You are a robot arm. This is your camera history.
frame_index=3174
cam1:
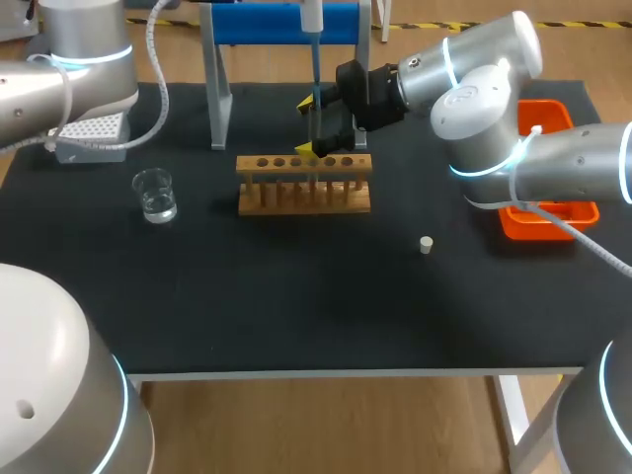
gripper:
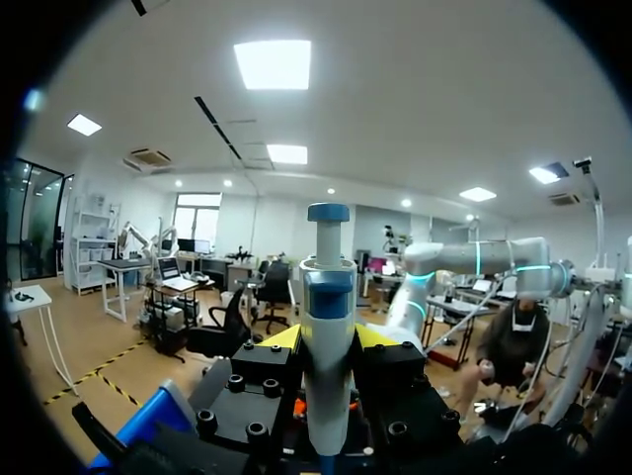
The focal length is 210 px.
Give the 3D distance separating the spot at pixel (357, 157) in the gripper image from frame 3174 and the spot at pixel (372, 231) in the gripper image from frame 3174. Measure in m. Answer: Around 2.92 m.
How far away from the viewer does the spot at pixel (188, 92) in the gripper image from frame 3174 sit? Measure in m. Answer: Around 1.29 m.
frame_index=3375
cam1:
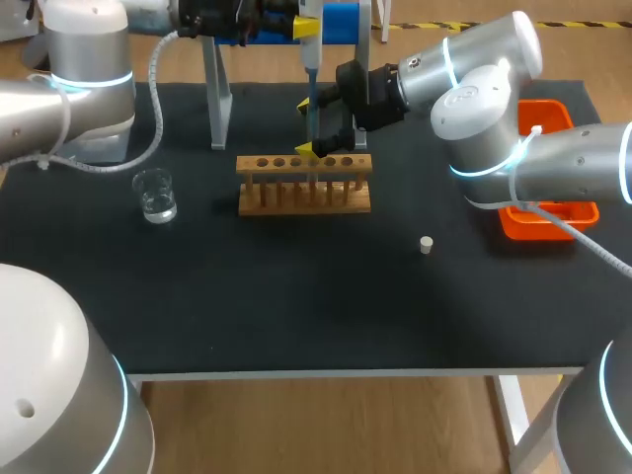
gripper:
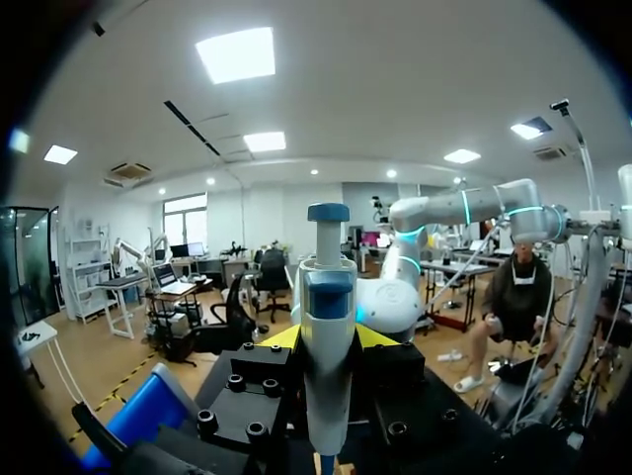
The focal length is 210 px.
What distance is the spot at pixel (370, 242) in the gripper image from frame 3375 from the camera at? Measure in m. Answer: Around 5.49 m.
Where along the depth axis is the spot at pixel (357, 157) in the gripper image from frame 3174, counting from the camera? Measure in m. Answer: Around 2.94 m.
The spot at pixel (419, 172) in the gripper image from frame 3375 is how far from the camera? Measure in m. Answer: Around 4.53 m.
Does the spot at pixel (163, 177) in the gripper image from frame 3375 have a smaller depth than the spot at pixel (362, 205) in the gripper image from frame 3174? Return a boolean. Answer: True
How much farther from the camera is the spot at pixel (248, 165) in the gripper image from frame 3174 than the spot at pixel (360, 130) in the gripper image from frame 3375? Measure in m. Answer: 0.79 m.
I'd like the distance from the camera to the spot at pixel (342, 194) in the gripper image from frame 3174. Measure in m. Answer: Around 4.78 m.
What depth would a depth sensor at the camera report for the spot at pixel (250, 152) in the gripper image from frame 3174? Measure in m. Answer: Around 2.92 m.
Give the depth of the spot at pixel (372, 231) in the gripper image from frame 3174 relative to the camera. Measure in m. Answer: Around 5.59 m.
